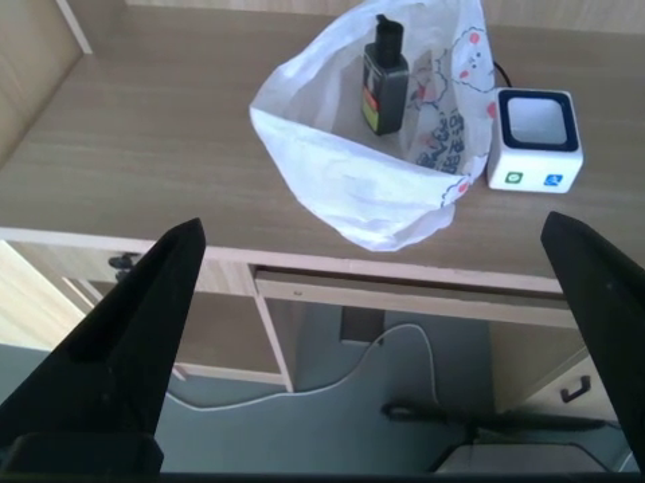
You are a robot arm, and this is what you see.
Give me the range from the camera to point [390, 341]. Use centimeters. About 116.3 centimeters from the camera.
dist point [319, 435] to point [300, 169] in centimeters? About 79.1 centimeters, straight-line.
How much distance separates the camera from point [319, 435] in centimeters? It's 103.5 centimeters away.
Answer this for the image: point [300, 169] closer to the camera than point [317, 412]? Yes.
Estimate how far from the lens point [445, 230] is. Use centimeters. Depth: 49.8 centimeters.
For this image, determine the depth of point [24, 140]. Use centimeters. It's about 59.1 centimeters away.
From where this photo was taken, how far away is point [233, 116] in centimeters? Approximately 61.4 centimeters.
